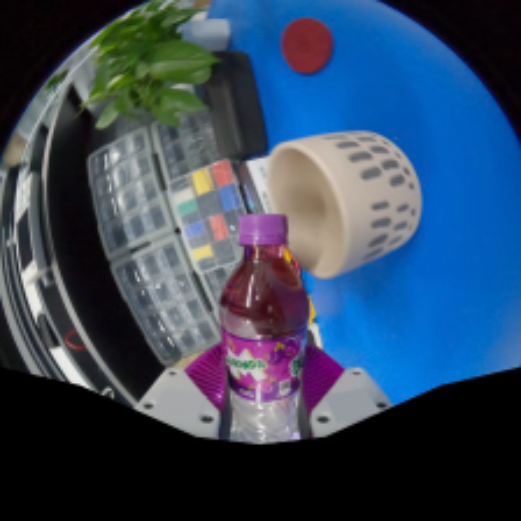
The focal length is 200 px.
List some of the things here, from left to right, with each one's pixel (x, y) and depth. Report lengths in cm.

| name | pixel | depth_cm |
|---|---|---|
| clear plastic organizer box | [131, 205] | 36.3 |
| clear plastic organizer box | [156, 282] | 39.9 |
| black plastic box | [231, 94] | 22.8 |

